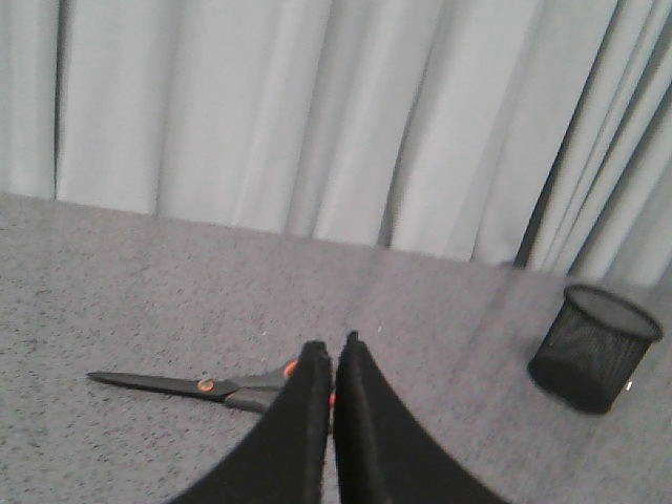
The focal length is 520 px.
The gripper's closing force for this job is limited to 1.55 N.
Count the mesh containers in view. One
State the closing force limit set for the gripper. 1.55 N
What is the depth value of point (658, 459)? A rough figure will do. 0.46 m
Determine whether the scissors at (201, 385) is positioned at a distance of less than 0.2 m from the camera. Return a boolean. false
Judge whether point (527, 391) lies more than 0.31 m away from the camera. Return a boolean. true
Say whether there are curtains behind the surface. Yes, there are.
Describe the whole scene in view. A pair of scissors with dark blades and some orange-red on it lies on a grey speckled surface, with a black mesh cup off to the right. Pale curtains hang behind the surface, and the dark tips of a gripper reach in from the bottom of the photo.
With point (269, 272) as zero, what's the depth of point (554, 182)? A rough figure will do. 0.19 m
